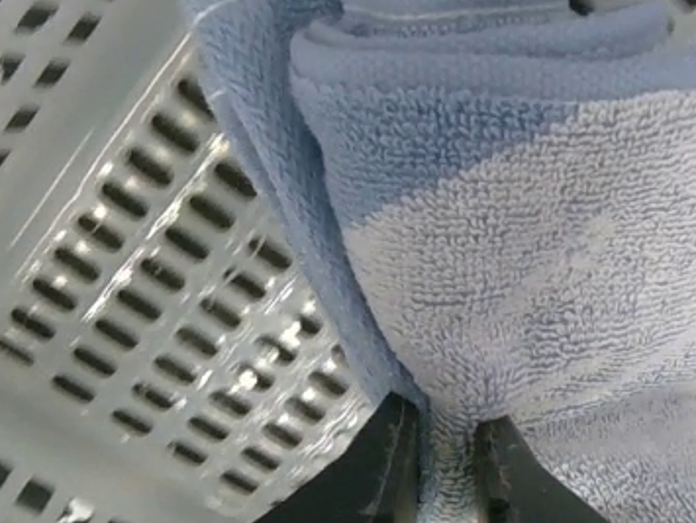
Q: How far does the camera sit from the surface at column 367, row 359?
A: 13.7 centimetres.
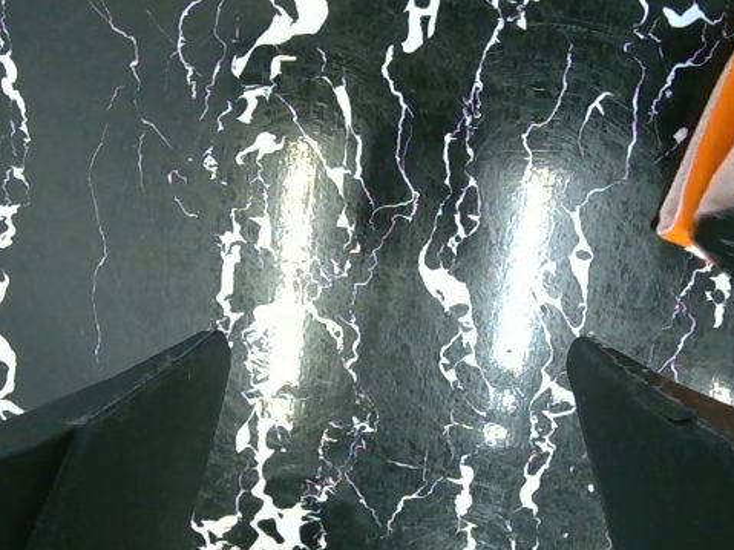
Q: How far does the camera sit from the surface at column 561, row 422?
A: 28.6 centimetres.
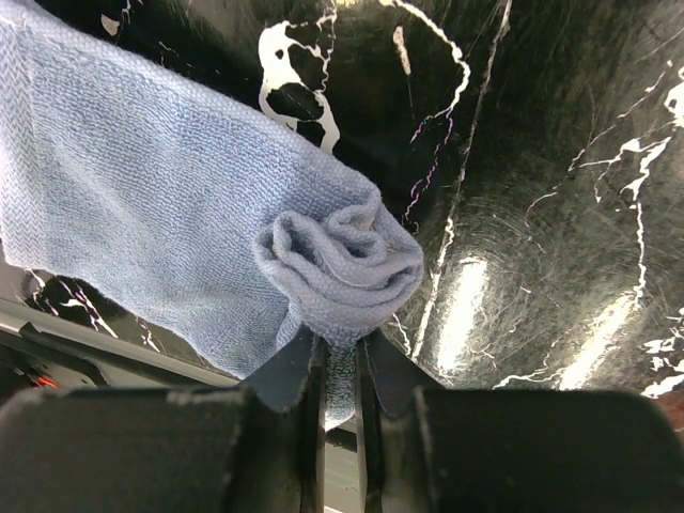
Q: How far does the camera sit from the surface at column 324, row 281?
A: 11.7 centimetres.
